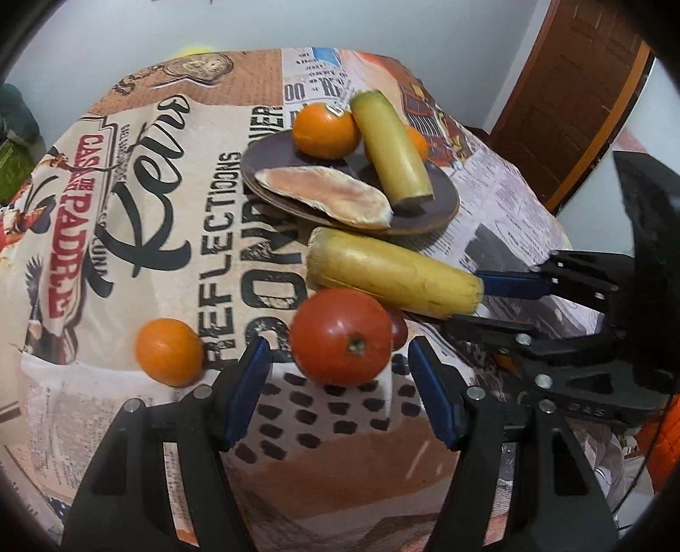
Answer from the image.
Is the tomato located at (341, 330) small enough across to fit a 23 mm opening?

nope

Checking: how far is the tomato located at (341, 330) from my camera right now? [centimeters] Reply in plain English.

The distance between the lens and the tomato located at (341, 330) is 10.7 cm.

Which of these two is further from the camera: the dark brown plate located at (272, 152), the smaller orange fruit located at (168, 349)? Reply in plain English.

Between the dark brown plate located at (272, 152) and the smaller orange fruit located at (168, 349), the more distant from the lens is the dark brown plate.

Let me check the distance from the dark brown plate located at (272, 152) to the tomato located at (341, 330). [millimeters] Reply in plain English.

Measured point to point, the dark brown plate located at (272, 152) and the tomato located at (341, 330) are 189 mm apart.

